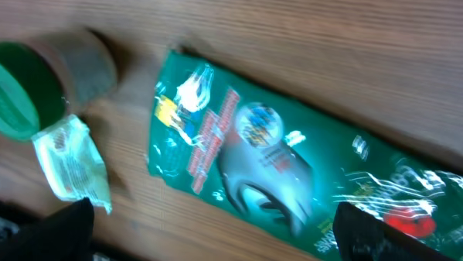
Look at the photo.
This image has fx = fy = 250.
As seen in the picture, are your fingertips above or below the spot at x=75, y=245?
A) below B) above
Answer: B
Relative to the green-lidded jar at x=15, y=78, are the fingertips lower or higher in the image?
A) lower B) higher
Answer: A
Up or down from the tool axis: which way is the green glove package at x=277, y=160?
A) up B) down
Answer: B
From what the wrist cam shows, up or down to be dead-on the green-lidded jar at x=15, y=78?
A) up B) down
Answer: A
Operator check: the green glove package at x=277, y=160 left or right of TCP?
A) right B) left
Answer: A
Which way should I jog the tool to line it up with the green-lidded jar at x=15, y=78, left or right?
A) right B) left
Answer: B
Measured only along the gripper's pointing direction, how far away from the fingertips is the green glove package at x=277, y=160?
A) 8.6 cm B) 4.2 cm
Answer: A
